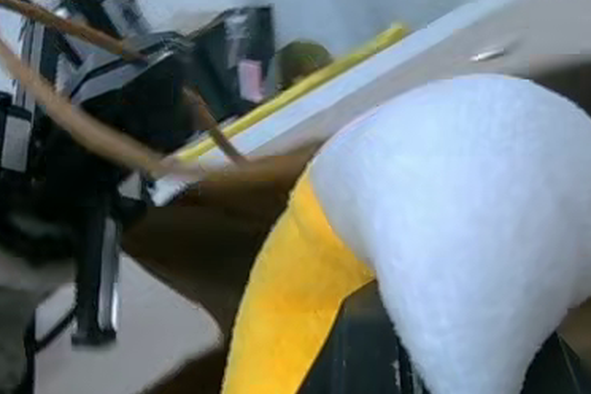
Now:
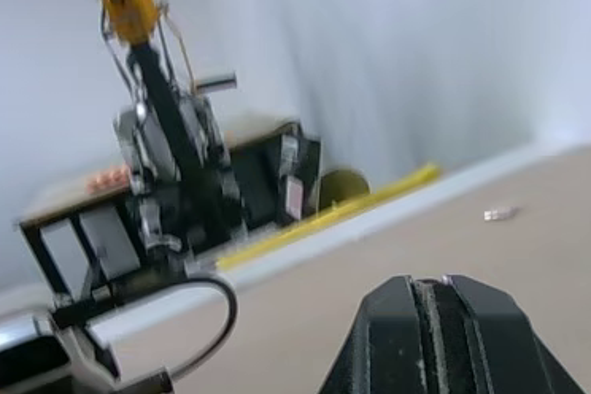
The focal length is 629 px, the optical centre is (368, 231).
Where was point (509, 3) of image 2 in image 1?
out of view
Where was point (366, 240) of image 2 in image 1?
[341, 106]
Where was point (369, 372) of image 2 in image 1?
on the gripper
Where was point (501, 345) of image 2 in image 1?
on the gripper
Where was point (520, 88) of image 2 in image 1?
out of view
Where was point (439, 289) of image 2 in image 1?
on the gripper
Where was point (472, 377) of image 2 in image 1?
on the gripper
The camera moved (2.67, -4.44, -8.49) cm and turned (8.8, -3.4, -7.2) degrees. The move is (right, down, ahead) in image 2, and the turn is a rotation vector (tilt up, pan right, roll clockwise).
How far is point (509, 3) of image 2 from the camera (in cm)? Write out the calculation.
Match in image 1: out of view, so can't triangulate
Depth ≈ 94.1 cm
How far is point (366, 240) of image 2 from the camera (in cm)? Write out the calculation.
Match in image 1: (341, 106)
Lens distortion: small
Without the rotation = (341, 106) rotated by (-8.8, 3.4, 7.2) degrees = (388, 204)
Shift in y = 204 − 240 = -36 px
Pixels from centre = 204 − 231 = -27 px
Depth = (focal length × move down − pixels from centre × move ahead) ÷ shift = (629 × (-4.44) − (-27) × (-8.49)) ÷ (-36) = (-2792.76 − 229.23) ÷ (-36) = -3021.99 ÷ (-36) = 83.9 cm
